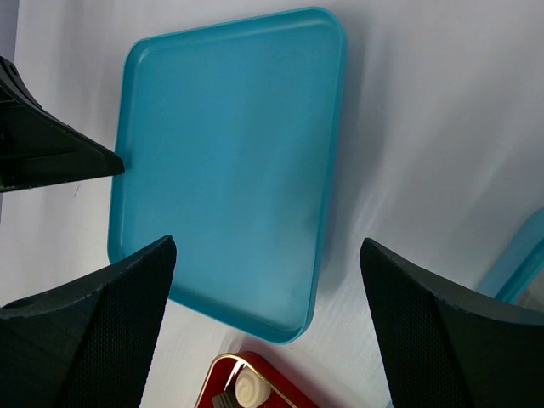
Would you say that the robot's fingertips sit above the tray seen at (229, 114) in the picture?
no

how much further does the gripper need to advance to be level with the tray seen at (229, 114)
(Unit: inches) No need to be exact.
4 inches

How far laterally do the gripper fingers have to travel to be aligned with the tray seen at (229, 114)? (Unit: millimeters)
28 millimeters left

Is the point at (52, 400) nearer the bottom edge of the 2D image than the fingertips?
yes

